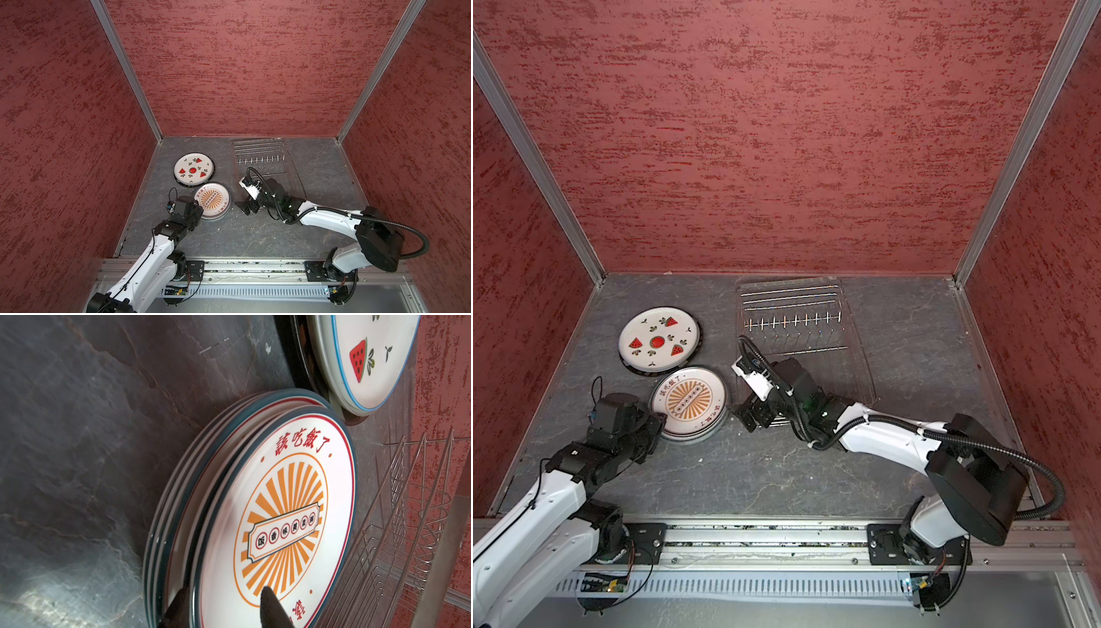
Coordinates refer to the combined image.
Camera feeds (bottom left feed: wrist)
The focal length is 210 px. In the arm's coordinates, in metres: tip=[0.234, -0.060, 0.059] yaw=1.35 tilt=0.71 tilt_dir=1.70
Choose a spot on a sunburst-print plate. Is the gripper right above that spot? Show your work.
Sunburst-print plate: at (281, 521)
Where the gripper would land: (208, 586)
Offset right in the picture ≈ 0.071 m
Offset up in the picture ≈ 0.009 m
Picture right, in the arm's axes = (cos(yaw), sin(yaw)) = (cos(1.35), sin(1.35)) = (0.219, 0.976)
Picture up, in the arm's axes = (-sin(yaw), cos(yaw)) = (-0.976, 0.219)
Move = offset right · picture right + offset up · picture up = 0.071 · (0.219, 0.976) + 0.009 · (-0.976, 0.219) = (0.007, 0.071) m
Goal = tip + move = (0.234, -0.060) + (0.007, 0.071) = (0.241, 0.011) m
Distance to move = √(0.007² + 0.071²) = 0.071 m
Lined up (within 0.02 m)? 0.071 ≥ 0.02, so no
